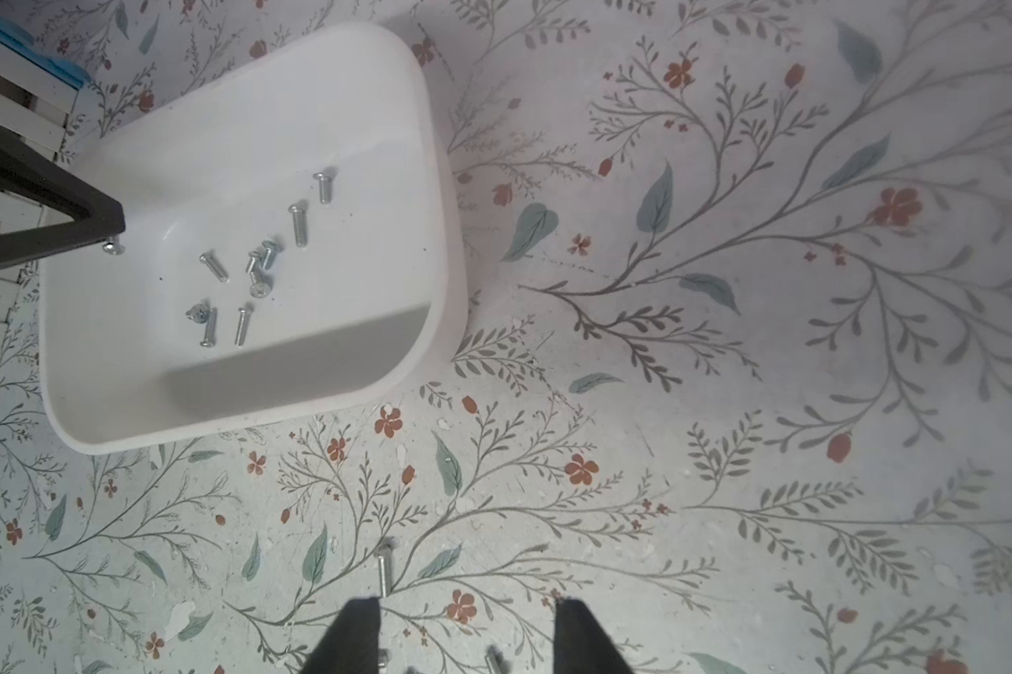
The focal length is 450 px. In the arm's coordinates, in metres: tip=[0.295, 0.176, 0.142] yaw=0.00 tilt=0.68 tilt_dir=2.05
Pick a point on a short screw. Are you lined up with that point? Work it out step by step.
Short screw: pixel (493, 654)
Spot straight below the gripper: (562, 518)
Gap right in the picture ≈ -0.034 m
Gap up in the picture ≈ -0.062 m
Picture right, in the arm's axes = (cos(yaw), sin(yaw)) = (cos(0.00), sin(0.00)) = (1.000, 0.000)
Picture up, in the arm's axes = (-sin(yaw), cos(yaw)) = (0.000, 1.000)
Move = gap right · picture right + gap up · picture up = -0.034 · (1.000, 0.000) + (-0.062) · (0.000, 1.000) = (-0.034, -0.062) m
Goal = tip + move = (0.295, 0.176) + (-0.034, -0.062) = (0.261, 0.114) m
Length of the move = √((-0.034)² + (-0.062)²) = 0.071 m
Lined up (within 0.02 m)? 0.071 ≥ 0.02, so no
